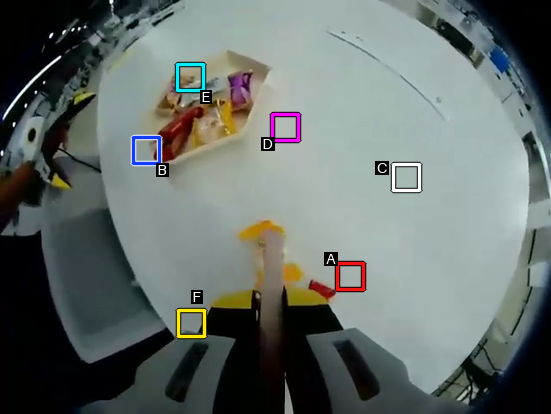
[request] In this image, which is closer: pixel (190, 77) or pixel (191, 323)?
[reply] pixel (191, 323)
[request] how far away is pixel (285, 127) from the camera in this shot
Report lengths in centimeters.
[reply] 21.7
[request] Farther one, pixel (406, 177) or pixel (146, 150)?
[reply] pixel (146, 150)
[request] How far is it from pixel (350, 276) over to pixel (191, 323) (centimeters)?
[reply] 21.9
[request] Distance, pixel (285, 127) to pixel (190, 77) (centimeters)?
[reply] 21.0
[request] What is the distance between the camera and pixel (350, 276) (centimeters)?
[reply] 18.1
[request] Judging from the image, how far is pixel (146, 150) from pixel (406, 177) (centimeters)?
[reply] 40.1
